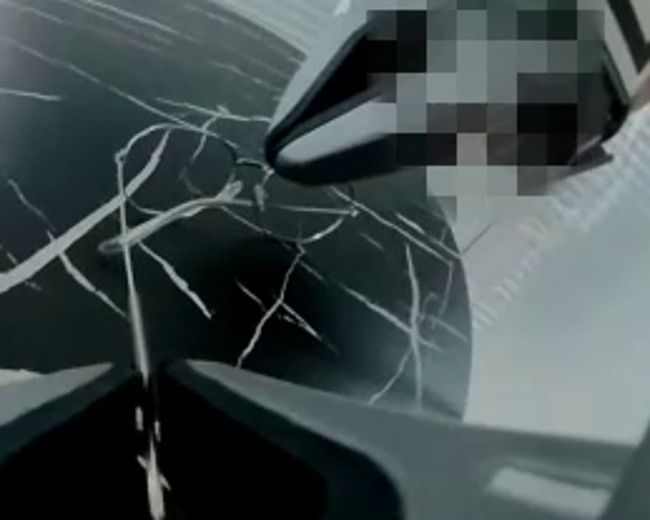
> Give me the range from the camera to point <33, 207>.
Maybe 13.3 centimetres.
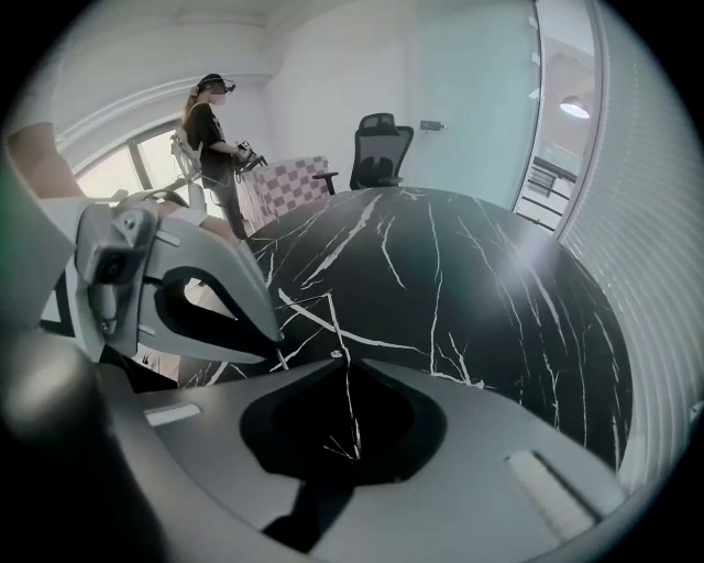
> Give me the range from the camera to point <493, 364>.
Maybe 12.1 centimetres.
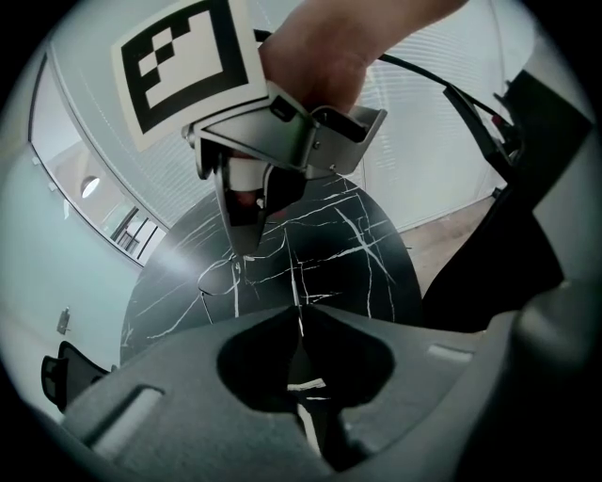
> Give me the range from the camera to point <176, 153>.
Maybe 42.4 centimetres.
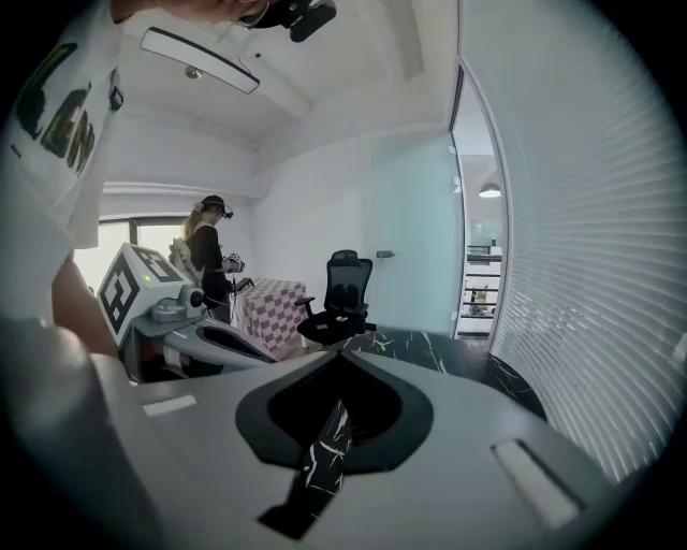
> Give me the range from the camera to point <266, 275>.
Maybe 273.0 centimetres.
